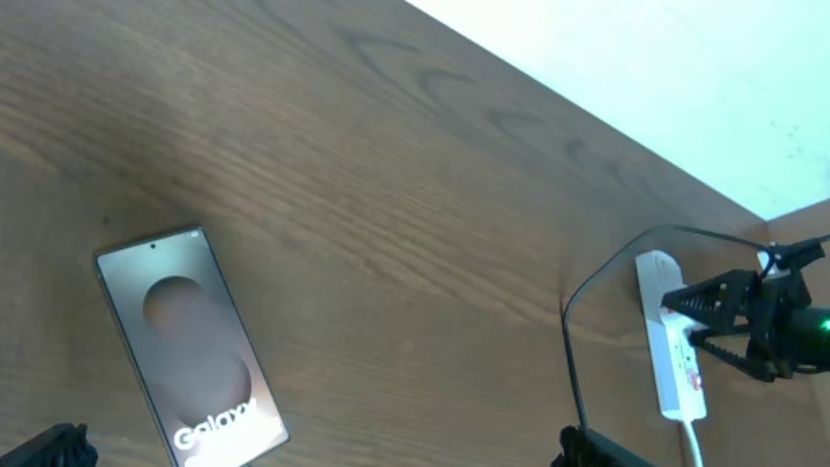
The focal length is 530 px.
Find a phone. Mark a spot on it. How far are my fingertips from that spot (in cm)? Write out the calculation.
Where the fingertips would meet: pixel (333, 456), depth ≈ 9.5 cm
Phone: pixel (198, 372), depth ≈ 34.1 cm
Ahead = object depth − fingertip depth = 34.1 − 9.5 = 24.6 cm
Right of the fingertips ≈ -9.0 cm
Down from the fingertips ≈ 3.2 cm
Total distance = √(ahead² + right² + down²) = √(24.6² + (-9.0)² + 3.2²) = 26.4 cm
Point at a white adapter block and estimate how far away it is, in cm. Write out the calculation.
Pixel: (675, 359)
Opposite edges: (660, 251), (689, 421)
Size in the image = √((689 − 660)² + (421 − 251)²) = 172 px
True size ≈ 20.6 cm
Depth = focal length × true size / size in the image = 530 × 20.6 / 172 = 63.5 cm
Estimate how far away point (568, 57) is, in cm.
66.3
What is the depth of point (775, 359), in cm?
51.3
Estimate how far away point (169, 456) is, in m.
0.324
